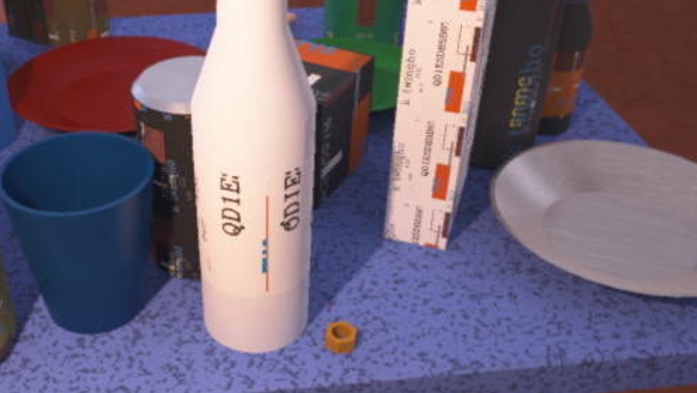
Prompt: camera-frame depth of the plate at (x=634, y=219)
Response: About 55 cm

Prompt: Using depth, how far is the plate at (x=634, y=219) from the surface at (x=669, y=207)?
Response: About 3 cm

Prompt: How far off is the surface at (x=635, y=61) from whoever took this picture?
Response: About 234 cm

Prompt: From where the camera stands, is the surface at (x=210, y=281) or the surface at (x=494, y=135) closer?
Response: The surface at (x=210, y=281)

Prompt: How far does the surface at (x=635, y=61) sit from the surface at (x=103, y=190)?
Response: About 213 cm

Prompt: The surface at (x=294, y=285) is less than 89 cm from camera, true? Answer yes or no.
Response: Yes

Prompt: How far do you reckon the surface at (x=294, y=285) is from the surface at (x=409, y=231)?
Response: About 12 cm

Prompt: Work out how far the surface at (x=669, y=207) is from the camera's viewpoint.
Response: About 57 cm

